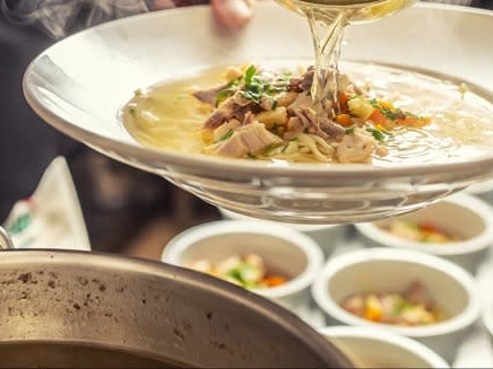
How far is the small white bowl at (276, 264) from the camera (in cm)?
138.5
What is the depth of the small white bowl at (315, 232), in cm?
140.0
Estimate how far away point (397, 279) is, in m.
1.347
